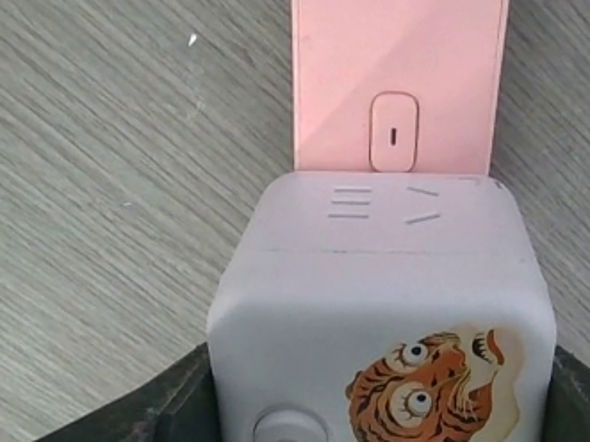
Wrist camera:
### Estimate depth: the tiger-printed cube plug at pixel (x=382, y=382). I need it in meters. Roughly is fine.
0.11 m

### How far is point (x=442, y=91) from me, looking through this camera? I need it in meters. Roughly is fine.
0.15 m

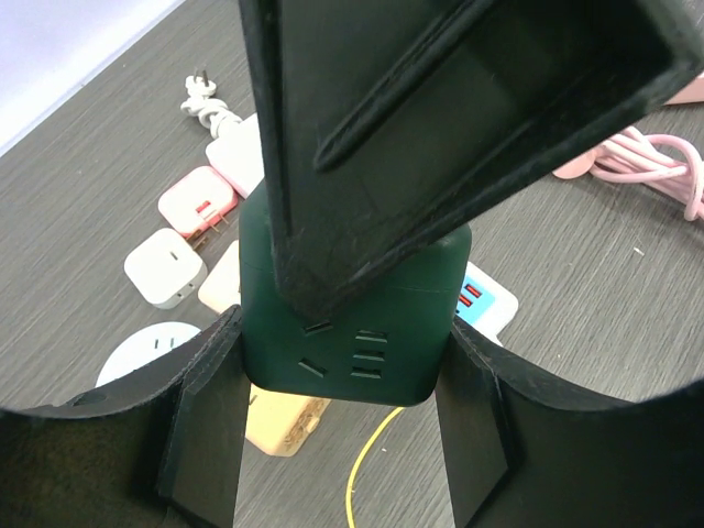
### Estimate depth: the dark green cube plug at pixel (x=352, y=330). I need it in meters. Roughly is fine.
0.11 m

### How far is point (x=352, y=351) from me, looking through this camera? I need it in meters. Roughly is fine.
0.11 m

